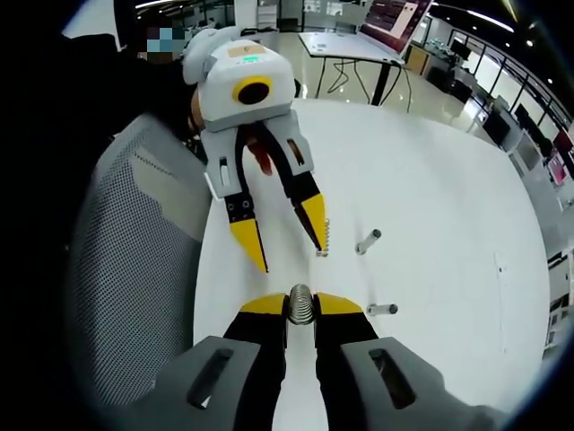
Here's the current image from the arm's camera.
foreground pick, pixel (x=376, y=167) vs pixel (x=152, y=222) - pixel (x=152, y=222)
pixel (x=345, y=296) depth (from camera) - 219 mm
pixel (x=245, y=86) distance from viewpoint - 99 mm
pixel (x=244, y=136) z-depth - 163 mm
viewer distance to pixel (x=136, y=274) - 164 mm
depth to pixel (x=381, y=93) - 606 mm
